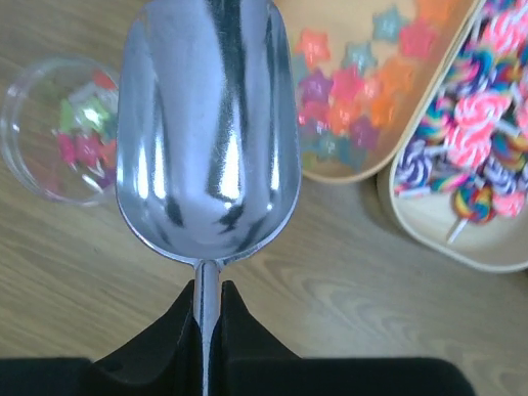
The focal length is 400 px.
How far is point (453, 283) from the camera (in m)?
0.267
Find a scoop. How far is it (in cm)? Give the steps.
Position in the image: (208, 164)
Edges: (124, 217), (289, 217)
Span in pixels = 289 − 124 = 165 px
Real span ≈ 4.4 cm
Depth = focal length × real span ÷ span in pixels = 400 × 4.4 ÷ 165 = 10.7 cm
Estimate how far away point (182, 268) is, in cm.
28.9
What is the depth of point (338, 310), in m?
0.280
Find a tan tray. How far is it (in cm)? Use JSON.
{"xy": [342, 14], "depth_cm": 24.3}
